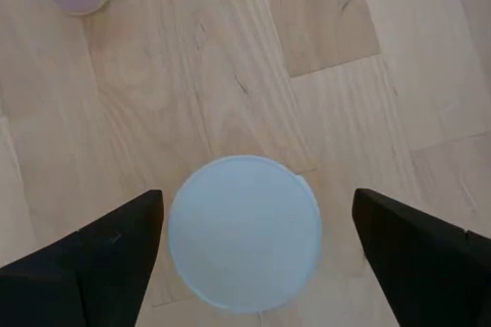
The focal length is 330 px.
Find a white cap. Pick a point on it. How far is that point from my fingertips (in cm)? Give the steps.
Where the fingertips would meet: at (257, 201), depth ≈ 10.9 cm
White cap: at (246, 223), depth ≈ 9.3 cm
Ahead = object depth − fingertip depth = 9.3 − 10.9 = -1.6 cm
Right of the fingertips ≈ -0.5 cm
Down from the fingertips ≈ 0.4 cm
Distance = √(ahead² + right² + down²) = √((-1.6)² + (-0.5)² + 0.4²) = 1.7 cm
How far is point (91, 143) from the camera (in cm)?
16.0
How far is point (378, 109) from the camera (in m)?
0.161
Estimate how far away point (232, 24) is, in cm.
16.4
